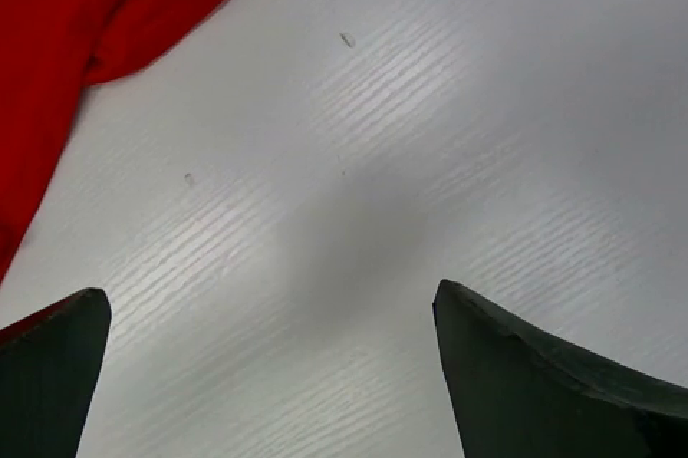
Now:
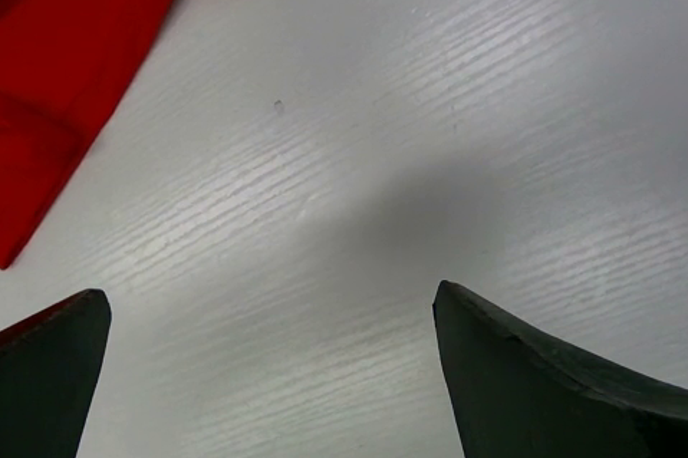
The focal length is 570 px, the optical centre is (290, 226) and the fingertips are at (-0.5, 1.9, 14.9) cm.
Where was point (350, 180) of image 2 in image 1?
[264, 232]
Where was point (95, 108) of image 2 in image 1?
[21, 205]
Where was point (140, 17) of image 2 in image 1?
[51, 119]
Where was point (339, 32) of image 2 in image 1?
[232, 106]
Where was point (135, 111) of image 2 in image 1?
[59, 202]
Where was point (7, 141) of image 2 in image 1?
out of view
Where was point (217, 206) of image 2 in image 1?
[148, 276]
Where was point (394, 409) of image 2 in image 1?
[339, 434]
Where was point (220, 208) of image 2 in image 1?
[151, 278]
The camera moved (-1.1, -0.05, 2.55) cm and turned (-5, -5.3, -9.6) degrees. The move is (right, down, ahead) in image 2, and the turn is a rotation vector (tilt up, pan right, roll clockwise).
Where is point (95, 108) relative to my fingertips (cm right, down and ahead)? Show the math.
In image 1: (21, 205)
Lens distortion: small
With the camera's turn undone = (21, 205) rotated by (5, 5.3, 9.6) degrees = (91, 118)
Disparity in y = 118 - 108 = 10 px
Pixels from centre = 118 - 226 = -108 px
Depth = (focal length * move down - pixels from centre * move ahead) / disparity = (570 * (-0.05) - (-108) * 2.55) / 10 = (-28.5 - (-275.4)) / 10 = 246.9 / 10 = 24.7 cm
Right of the camera = (x - centre x) * depth / focal length = (95 - 290) * 24.7 / 570 = -8.4 cm
Down from the camera = (y - centre y) * depth / focal length = (108 - 226) * 24.7 / 570 = -5.1 cm
Offset = (right, down, depth) - fingertips = (-8.4, -5.1, 24.7) - (-0.5, 1.9, 14.9) = (-7.9, -7.0, 9.8) cm
Between the fingers? no
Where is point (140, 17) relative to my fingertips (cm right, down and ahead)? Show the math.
In image 1: (51, 119)
Lens distortion: small
With the camera's turn undone = (51, 119) rotated by (5, 5.3, 9.6) degrees = (131, 37)
Disparity in y = 37 - 17 = 20 px
Pixels from centre = 37 - 226 = -189 px
Depth = (focal length * move down - pixels from centre * move ahead) / disparity = (570 * (-0.05) - (-189) * 2.55) / 20 = (-28.5 - (-481.95)) / 20 = 453.45 / 20 = 22.7 cm
Right of the camera = (x - centre x) * depth / focal length = (140 - 290) * 22.7 / 570 = -6.0 cm
Down from the camera = (y - centre y) * depth / focal length = (17 - 226) * 22.7 / 570 = -8.3 cm
Offset = (right, down, depth) - fingertips = (-6.0, -8.3, 22.7) - (-0.5, 1.9, 14.9) = (-5.5, -10.2, 7.8) cm
Between the fingers? no
